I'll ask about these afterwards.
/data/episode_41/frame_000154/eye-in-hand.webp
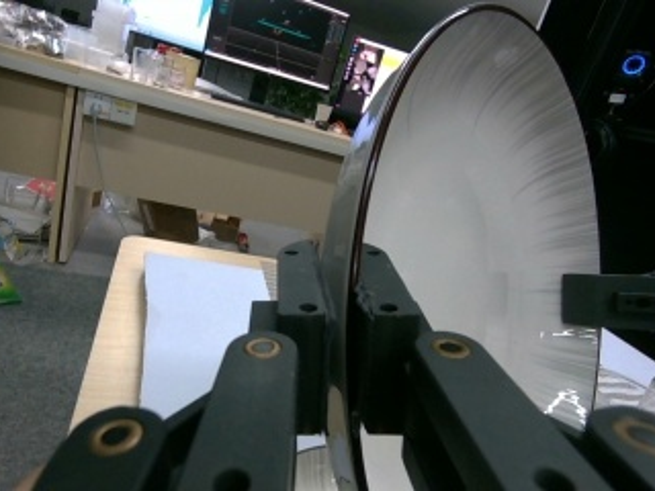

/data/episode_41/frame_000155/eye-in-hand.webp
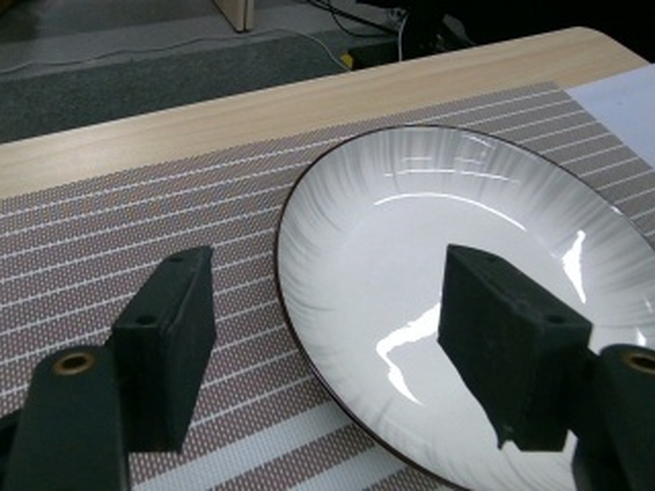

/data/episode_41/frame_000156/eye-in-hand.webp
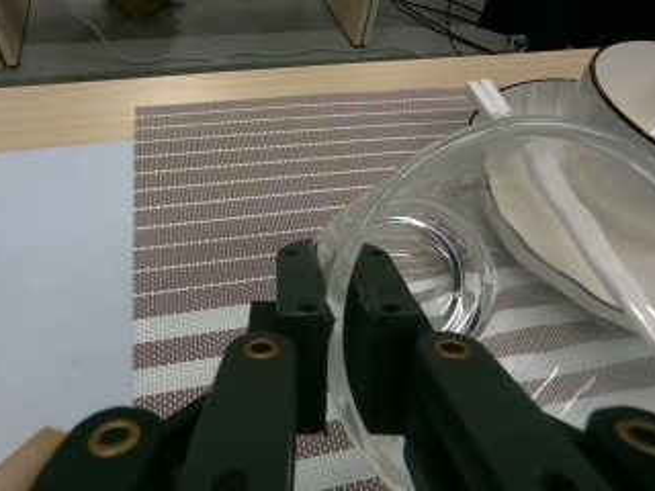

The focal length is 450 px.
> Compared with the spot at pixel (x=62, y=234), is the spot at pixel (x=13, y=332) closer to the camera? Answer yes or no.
yes
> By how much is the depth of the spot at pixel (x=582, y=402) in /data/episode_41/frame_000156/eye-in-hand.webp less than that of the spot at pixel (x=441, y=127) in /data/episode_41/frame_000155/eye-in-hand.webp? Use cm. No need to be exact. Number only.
5
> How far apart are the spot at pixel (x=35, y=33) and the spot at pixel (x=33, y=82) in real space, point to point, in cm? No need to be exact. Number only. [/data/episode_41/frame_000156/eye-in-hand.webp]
29
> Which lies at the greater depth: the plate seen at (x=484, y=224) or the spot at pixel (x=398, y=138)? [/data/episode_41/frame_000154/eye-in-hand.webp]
plate seen at (x=484, y=224)
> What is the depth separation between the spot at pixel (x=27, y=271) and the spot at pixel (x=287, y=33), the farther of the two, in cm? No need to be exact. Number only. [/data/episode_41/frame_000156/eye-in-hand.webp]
148
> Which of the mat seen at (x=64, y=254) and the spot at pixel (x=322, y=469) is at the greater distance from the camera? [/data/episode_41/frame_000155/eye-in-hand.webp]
mat seen at (x=64, y=254)
